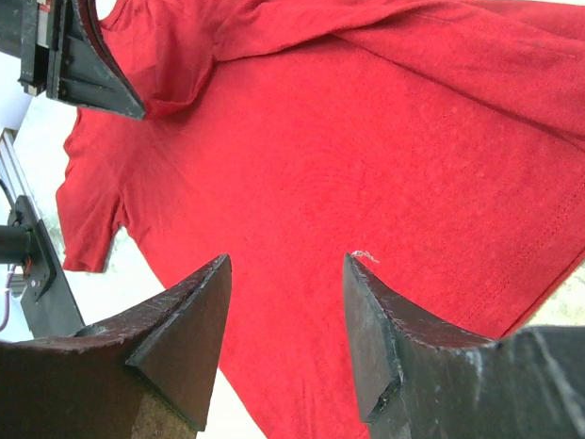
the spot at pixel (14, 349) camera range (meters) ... 0.042
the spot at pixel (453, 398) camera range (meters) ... 0.049
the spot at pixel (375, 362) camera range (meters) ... 0.083
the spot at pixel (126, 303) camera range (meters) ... 0.462
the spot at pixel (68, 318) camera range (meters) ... 0.533
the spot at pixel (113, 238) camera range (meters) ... 0.492
